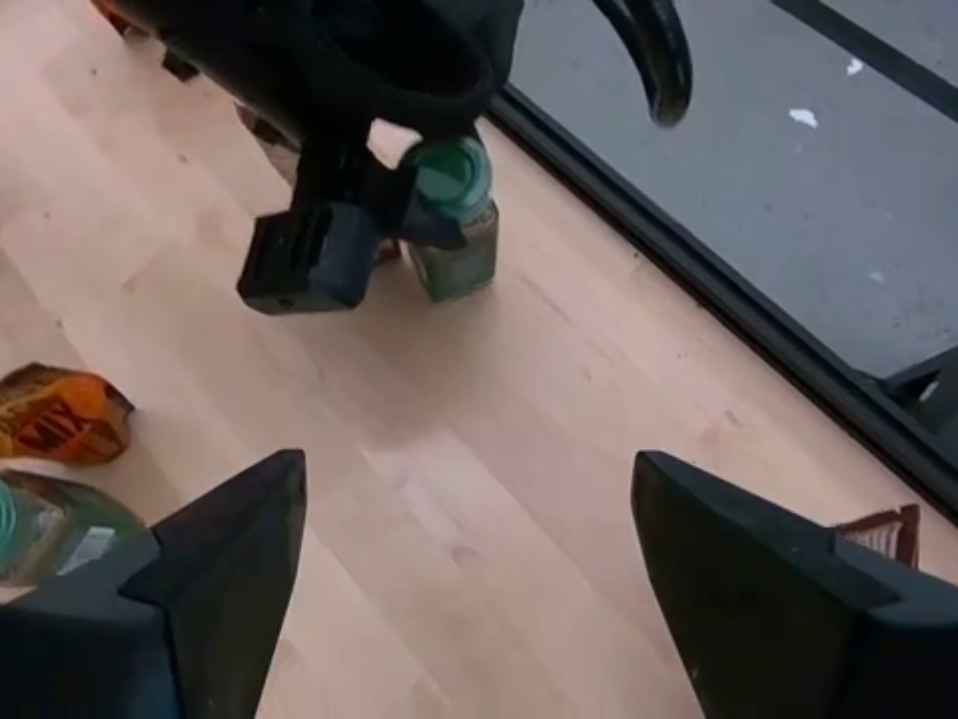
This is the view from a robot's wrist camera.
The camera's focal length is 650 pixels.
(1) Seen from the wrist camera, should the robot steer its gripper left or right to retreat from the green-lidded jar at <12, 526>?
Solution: right
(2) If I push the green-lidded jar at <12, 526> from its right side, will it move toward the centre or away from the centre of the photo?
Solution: away from the centre
